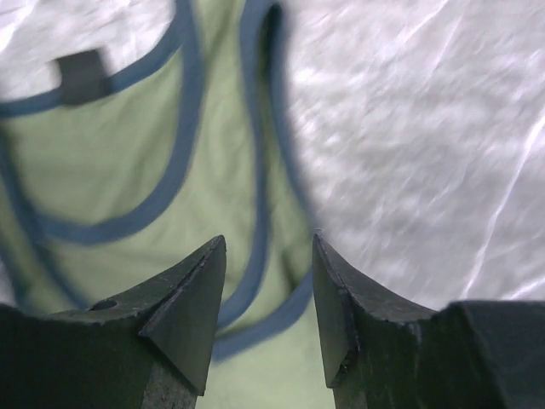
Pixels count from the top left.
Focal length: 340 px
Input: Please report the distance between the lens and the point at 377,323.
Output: 5.1 centimeters
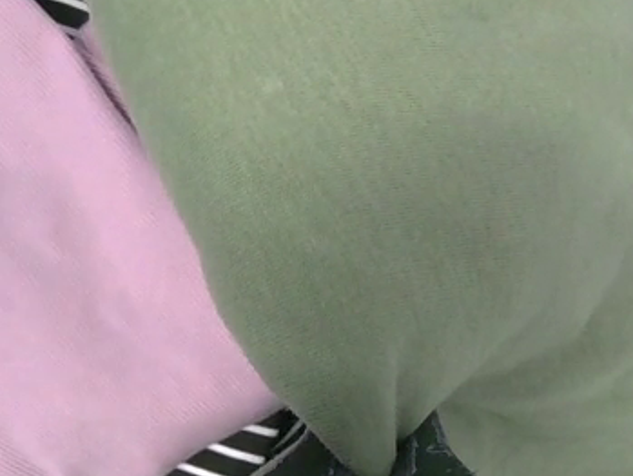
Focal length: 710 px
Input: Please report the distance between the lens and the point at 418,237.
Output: 14.1 centimeters
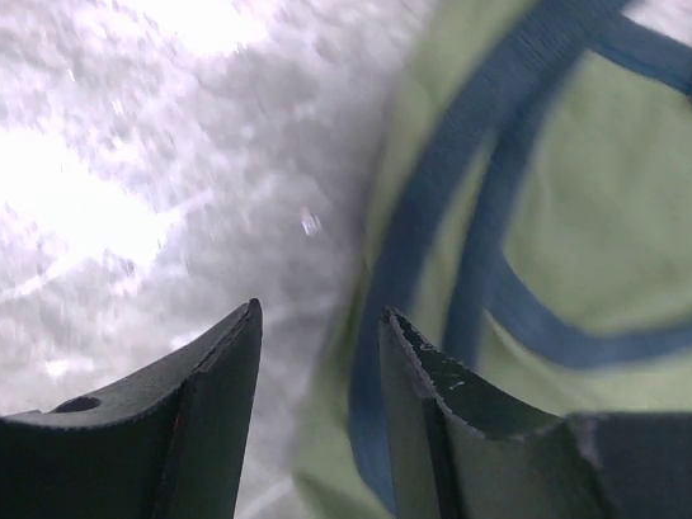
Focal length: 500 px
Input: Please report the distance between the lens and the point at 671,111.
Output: 17.8 centimeters
